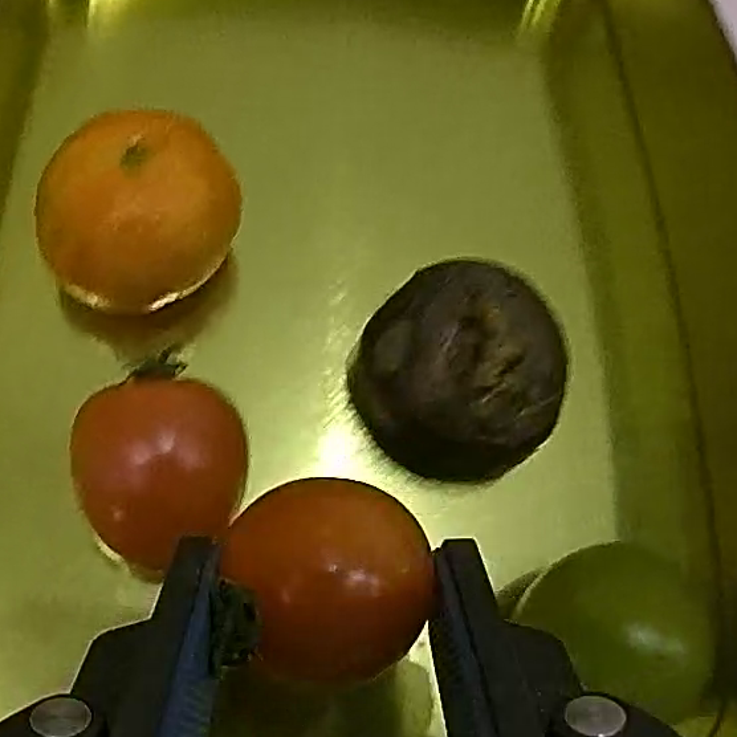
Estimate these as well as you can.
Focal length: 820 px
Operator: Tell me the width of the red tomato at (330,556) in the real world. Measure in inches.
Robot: It's about 1.0 inches across.
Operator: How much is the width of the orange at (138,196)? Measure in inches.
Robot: Somewhere near 1.6 inches.
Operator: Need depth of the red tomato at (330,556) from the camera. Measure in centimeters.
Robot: It's 10.4 centimeters away.
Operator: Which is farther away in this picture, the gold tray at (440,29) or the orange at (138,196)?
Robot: The gold tray, by depth.
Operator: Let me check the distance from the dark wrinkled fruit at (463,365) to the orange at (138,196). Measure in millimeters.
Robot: roughly 67 millimeters
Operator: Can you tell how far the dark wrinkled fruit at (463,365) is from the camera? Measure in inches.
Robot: It's about 5.8 inches away.
